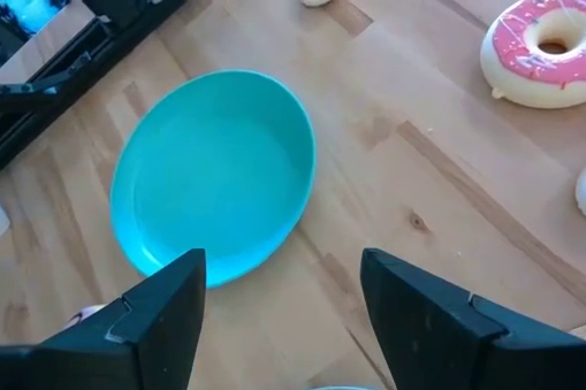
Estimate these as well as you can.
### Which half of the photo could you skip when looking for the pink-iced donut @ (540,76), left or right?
left

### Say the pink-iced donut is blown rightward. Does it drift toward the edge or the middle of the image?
the edge

